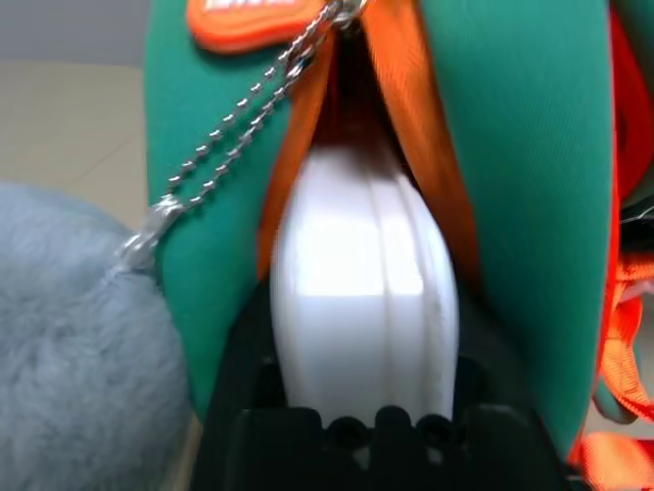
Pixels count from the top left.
Comparing the spot at <274, 415> and the spot at <440, 208>, the smaller distance from the camera belongs to the spot at <274, 415>.
The depth of the white pencil case near <363, 297> is 7.3 centimeters.
From the viewpoint of this photo, the spot at <550, 74> is 7.4 centimeters away.
In camera coordinates, the spot at <316, 404> has a depth of 7.4 centimeters.
